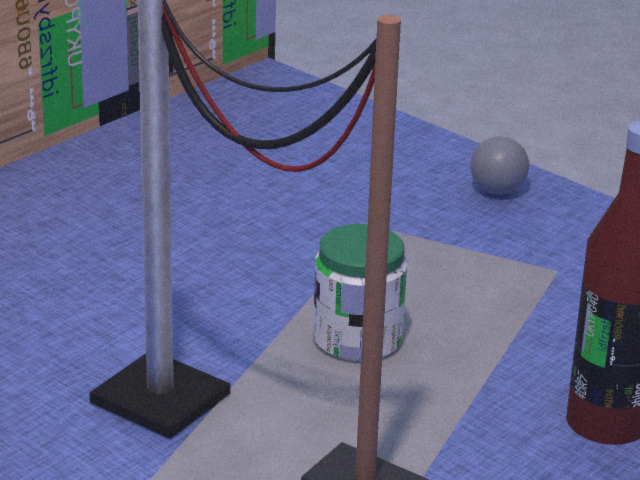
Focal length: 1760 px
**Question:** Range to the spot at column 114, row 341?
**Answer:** About 173 cm

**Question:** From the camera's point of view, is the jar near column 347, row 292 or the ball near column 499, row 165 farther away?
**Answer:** The ball

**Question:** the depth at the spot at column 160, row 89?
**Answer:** About 148 cm

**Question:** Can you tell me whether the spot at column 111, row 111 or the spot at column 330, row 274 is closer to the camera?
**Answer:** The spot at column 330, row 274

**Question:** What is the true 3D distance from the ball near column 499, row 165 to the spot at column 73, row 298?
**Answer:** About 51 cm

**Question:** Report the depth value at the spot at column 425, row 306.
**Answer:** About 180 cm

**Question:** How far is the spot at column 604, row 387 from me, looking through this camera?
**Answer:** About 158 cm

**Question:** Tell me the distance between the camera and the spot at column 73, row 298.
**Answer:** About 179 cm

